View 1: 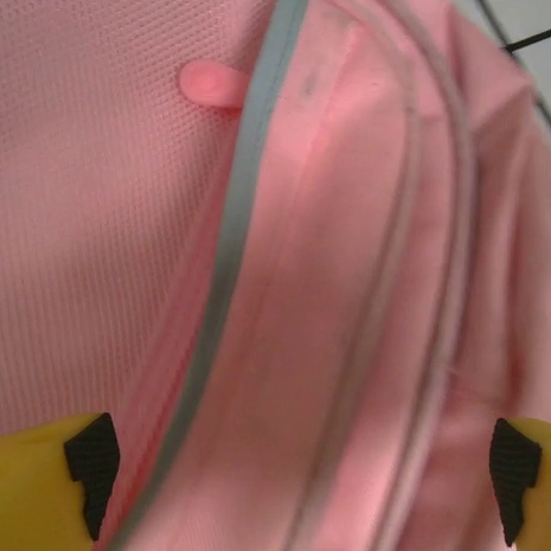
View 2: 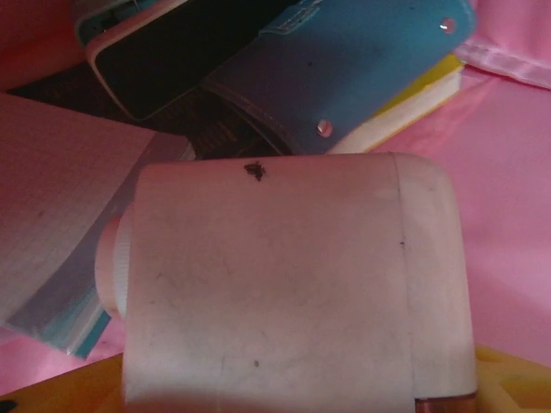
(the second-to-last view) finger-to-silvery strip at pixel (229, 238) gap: 6 centimeters
